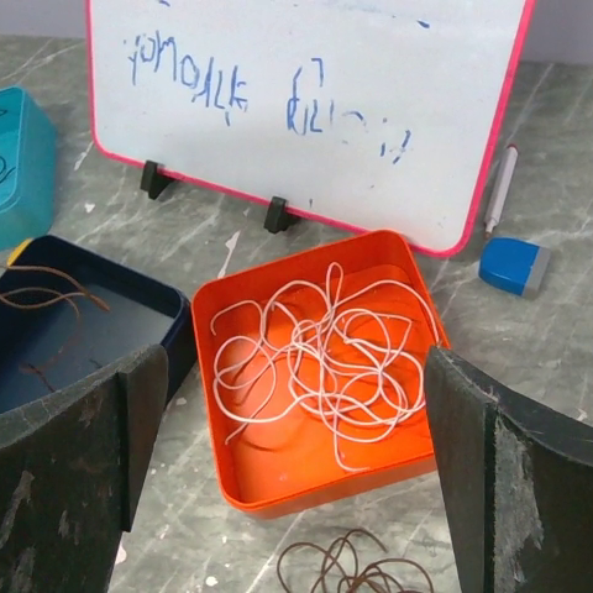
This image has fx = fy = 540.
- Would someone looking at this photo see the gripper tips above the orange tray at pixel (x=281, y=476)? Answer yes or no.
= Yes
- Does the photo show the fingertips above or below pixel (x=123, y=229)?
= Below
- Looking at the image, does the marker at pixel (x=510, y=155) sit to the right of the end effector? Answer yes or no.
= Yes
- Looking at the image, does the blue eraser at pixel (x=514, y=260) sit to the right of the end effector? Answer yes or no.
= Yes
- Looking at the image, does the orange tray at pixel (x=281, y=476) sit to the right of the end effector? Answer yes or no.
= No
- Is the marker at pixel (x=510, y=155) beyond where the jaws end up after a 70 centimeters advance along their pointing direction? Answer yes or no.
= No
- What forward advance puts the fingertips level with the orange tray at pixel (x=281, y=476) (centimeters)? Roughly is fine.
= 8
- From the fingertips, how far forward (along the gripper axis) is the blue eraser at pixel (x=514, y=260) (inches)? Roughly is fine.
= 9
